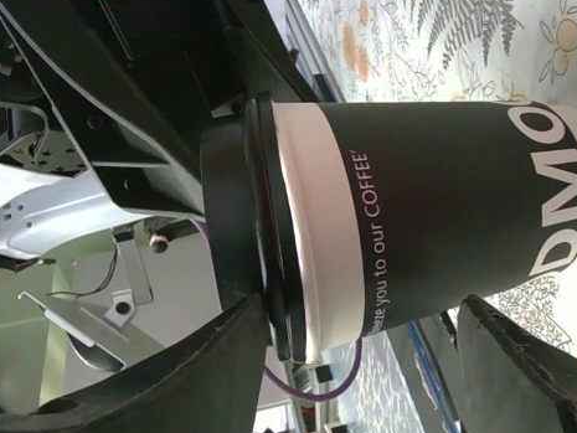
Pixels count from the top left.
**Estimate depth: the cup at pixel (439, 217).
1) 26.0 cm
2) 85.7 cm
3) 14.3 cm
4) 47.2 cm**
3) 14.3 cm

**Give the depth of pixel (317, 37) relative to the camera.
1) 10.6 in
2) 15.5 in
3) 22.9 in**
3) 22.9 in

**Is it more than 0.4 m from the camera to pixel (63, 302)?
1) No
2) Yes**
2) Yes

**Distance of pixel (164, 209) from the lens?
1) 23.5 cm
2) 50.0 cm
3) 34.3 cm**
1) 23.5 cm

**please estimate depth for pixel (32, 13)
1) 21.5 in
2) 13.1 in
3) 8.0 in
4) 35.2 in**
3) 8.0 in

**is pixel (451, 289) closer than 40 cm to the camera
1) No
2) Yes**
2) Yes

